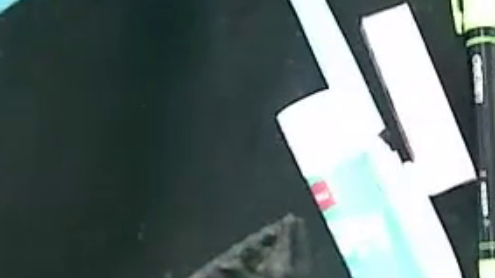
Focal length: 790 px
[request] For an observer opposite the camera and looking at it, does the green-capped pen near (485, 114) appear to the right of the white pen near (310, 18)?
(a) no
(b) yes
[reply] (a)
[request] To make the green-capped pen near (485, 114)'s bounding box enclose the white pen near (310, 18) as well, do you extend it on the left or right side?
(a) left
(b) right
[reply] (a)
[request] If the white eraser were pushed to the right in the image, would it end up nearer the photo's centre?
(a) yes
(b) no
[reply] (b)
[request] The white eraser would end up on which side, left or right, if the picture were turned through 180°?
(a) right
(b) left
[reply] (b)
